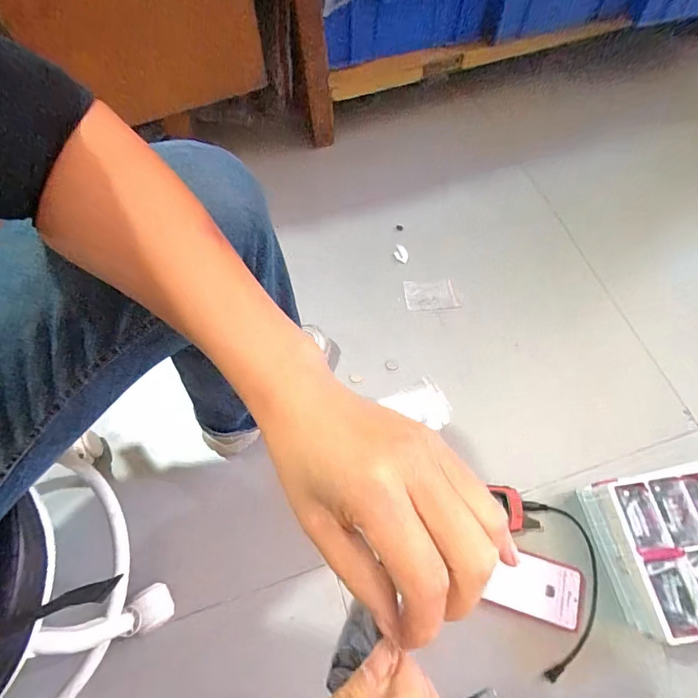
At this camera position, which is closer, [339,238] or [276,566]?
[276,566]

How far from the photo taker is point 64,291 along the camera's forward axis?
0.280m

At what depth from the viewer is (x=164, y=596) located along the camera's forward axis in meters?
0.544

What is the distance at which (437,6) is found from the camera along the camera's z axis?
80.8cm

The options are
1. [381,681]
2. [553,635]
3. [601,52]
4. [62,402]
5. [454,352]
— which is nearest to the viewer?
[381,681]

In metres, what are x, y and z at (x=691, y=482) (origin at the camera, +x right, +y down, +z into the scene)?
(0.433, 0.169, 0.527)

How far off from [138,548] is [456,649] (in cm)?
45.1

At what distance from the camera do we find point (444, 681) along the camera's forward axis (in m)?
0.537

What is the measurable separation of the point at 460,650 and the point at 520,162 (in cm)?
111.6

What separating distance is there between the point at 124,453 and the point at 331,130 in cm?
78.6

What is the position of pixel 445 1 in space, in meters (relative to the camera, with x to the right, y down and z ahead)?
(0.185, -0.668, 0.800)

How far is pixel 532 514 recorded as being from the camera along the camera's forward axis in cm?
59.8

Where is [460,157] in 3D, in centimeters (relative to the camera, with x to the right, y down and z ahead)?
(28.4, -48.9, 106.2)

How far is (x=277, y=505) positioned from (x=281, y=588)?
10.8cm

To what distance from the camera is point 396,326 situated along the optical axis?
2.555 feet

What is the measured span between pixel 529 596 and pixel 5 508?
592 millimetres

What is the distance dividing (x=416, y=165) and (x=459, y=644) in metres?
0.993

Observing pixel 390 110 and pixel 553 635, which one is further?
pixel 390 110

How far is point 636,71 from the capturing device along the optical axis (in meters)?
0.928

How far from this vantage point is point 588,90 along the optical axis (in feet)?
3.187

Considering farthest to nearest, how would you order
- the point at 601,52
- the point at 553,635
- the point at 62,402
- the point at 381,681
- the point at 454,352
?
1. the point at 601,52
2. the point at 454,352
3. the point at 553,635
4. the point at 62,402
5. the point at 381,681

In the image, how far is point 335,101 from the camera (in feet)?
2.804

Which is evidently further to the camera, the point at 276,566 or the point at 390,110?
the point at 390,110
